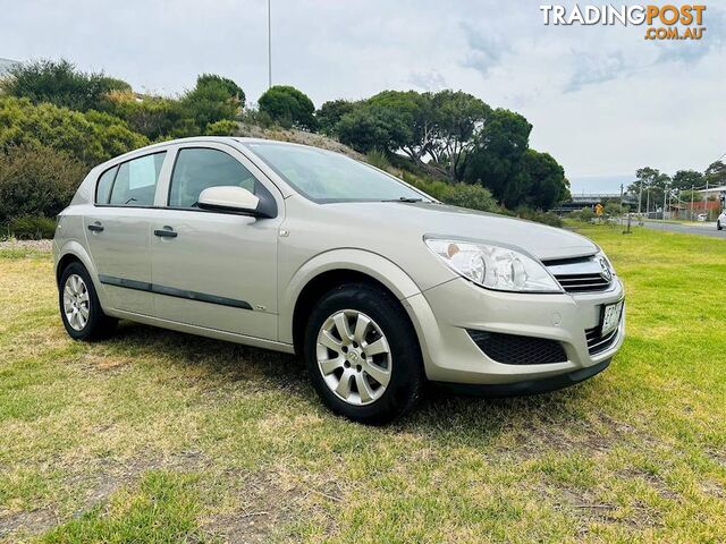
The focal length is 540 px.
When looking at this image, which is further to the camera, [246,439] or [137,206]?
[137,206]

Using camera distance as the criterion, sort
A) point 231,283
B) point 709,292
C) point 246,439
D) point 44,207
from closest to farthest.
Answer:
point 246,439
point 231,283
point 709,292
point 44,207

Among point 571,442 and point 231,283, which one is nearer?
point 571,442

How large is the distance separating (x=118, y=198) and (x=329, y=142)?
93.0ft

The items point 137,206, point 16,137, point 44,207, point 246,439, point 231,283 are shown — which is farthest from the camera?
point 16,137

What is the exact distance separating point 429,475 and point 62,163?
14.1m

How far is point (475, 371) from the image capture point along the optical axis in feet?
8.02

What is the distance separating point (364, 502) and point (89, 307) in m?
3.14

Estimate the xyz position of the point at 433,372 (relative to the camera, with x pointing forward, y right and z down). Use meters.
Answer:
(2.51, 0.33, 0.47)

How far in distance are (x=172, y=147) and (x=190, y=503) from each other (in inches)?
100

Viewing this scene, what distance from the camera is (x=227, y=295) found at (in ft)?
10.5

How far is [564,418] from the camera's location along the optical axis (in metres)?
2.88

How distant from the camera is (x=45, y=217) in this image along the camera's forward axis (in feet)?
42.1

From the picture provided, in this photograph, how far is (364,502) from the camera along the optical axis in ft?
6.75

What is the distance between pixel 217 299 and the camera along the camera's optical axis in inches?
128

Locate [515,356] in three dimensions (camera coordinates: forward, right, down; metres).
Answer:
(2.46, 0.69, 0.38)

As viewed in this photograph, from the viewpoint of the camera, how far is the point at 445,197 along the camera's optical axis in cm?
2511

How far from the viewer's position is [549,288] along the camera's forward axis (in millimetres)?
2473

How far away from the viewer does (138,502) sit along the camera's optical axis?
80.1 inches

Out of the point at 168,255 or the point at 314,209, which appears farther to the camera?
the point at 168,255

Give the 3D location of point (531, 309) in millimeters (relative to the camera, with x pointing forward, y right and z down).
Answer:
(2410, 751, 169)

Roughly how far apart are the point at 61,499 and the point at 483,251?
6.64ft

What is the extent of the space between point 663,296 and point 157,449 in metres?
6.01
